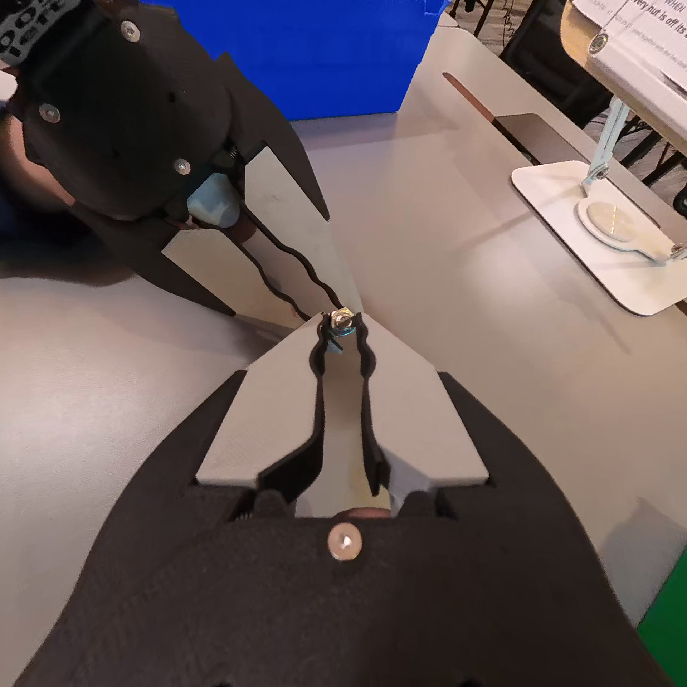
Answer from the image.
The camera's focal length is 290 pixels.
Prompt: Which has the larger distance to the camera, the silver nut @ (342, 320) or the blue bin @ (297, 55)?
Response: blue bin

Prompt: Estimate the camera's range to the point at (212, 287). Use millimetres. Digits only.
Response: 135

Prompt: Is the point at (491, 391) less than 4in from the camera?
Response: no

